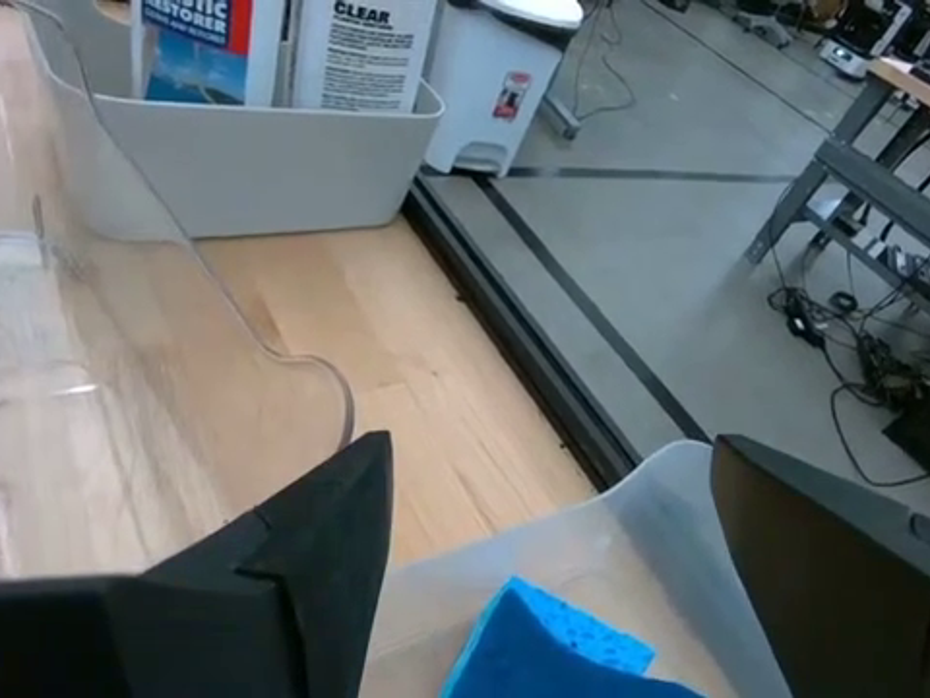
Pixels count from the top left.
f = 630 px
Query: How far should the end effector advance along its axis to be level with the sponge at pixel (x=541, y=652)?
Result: around 2.2 inches
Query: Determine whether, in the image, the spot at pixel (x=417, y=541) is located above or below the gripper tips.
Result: below
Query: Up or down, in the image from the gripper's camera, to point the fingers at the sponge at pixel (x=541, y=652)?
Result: down
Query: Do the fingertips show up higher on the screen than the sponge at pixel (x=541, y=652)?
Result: yes
